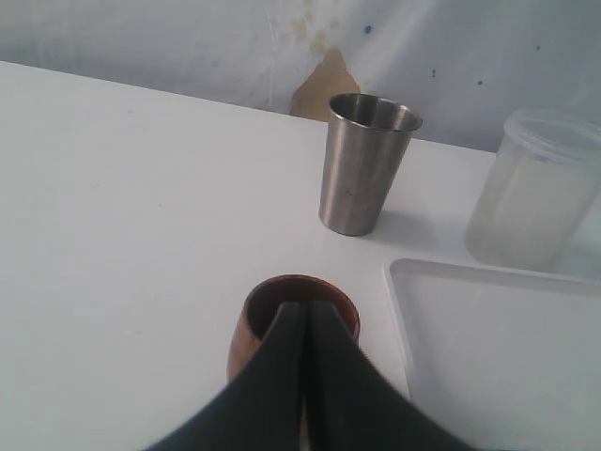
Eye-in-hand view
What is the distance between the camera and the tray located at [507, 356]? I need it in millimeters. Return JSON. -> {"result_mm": 363}
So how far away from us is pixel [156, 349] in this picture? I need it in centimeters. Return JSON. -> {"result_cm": 32.0}
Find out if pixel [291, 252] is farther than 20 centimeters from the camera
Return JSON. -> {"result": true}
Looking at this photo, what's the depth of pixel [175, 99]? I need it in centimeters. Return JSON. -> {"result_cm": 73.1}
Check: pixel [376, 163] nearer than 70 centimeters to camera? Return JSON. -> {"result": true}
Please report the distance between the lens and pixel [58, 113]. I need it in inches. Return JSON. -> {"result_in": 24.3}
